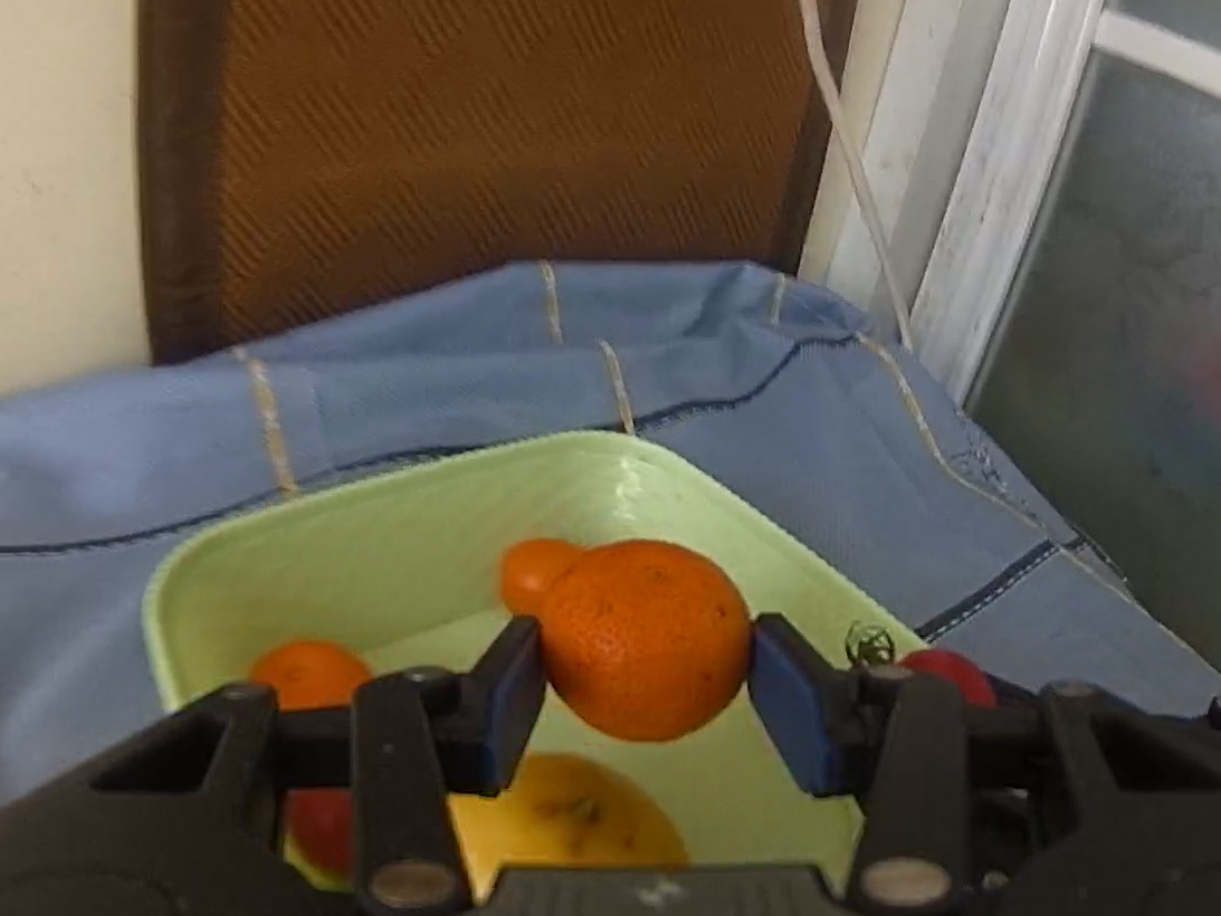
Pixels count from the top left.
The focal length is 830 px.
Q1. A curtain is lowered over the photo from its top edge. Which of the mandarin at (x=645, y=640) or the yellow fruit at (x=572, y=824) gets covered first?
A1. the mandarin

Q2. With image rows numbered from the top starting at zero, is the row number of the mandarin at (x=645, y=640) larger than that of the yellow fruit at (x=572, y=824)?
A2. no

